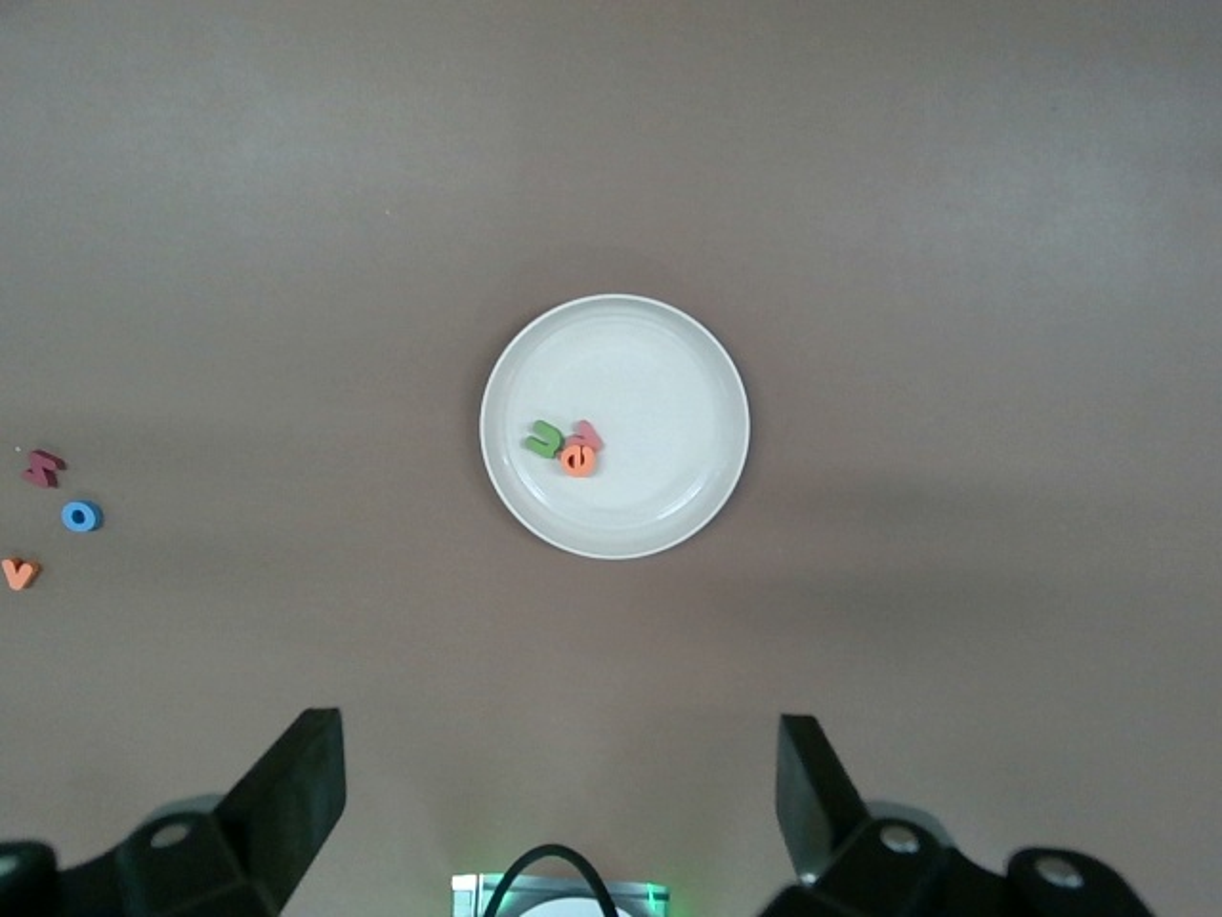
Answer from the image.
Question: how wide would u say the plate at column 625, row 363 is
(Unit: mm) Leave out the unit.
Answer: 198

